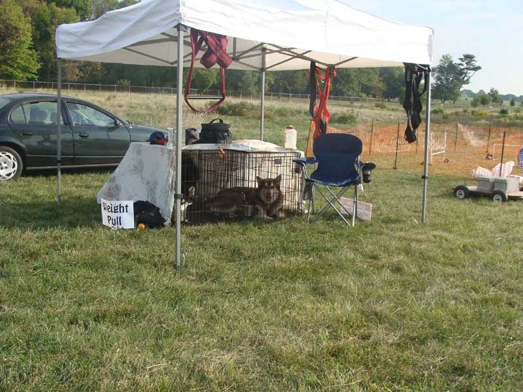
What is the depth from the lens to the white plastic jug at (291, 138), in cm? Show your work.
Edges: (291, 125), (290, 148)
Physical size parallel to the image plane ≈ 36.8 cm
Apparent size = sqrt((291 - 290)^2 + (148 - 125)^2) = 23 px
Focal length ≈ 500 px
Depth = focal length * physical size / apparent size = 500 * 36.8 / 23 = 800.0 cm
